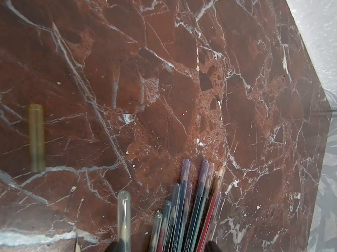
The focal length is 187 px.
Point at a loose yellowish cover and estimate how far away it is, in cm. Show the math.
Pixel: (37, 137)
Opposite edges: (35, 103), (37, 172)
Size in the image = sqrt((37 - 35)^2 + (172 - 103)^2) = 69 px
Actual size ≈ 5.0 cm
Distance = focal length * actual size / size in the image = 187 * 5.0 / 69 = 13.6 cm
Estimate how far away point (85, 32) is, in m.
0.159
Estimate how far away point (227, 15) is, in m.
0.273
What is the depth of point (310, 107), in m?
0.527
